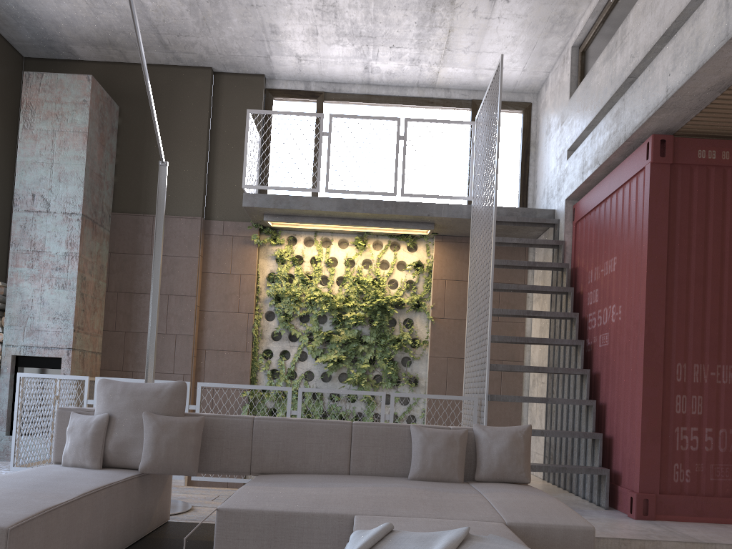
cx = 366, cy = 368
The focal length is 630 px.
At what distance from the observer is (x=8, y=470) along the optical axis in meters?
6.46

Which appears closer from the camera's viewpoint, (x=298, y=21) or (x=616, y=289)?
(x=616, y=289)

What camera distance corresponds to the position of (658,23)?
4.82 m

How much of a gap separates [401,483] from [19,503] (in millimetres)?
1909

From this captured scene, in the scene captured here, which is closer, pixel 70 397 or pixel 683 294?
pixel 683 294

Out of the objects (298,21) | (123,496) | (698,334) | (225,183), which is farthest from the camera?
(225,183)

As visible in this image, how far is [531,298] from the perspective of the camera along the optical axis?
26.6ft

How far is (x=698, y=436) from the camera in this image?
501cm

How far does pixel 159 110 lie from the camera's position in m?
8.13

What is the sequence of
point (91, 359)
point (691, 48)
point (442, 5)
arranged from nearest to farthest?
1. point (691, 48)
2. point (442, 5)
3. point (91, 359)

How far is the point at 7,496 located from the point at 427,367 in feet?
19.5

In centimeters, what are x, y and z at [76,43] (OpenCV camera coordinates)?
(-358, -403, 776)

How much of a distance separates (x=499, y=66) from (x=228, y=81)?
12.8 feet

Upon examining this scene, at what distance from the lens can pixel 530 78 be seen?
802 cm

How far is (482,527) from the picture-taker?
2.60 metres

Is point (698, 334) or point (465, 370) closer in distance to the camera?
point (698, 334)

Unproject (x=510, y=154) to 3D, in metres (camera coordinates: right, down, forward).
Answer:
(1.93, -2.87, 8.39)

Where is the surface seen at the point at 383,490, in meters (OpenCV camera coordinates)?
(0.09, 0.64, 3.31)

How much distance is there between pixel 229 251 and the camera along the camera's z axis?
26.8ft

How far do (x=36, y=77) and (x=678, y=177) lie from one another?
7018 mm

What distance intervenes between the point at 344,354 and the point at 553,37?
4444 mm

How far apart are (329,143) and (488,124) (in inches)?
75.3

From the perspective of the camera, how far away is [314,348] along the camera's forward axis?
814 cm
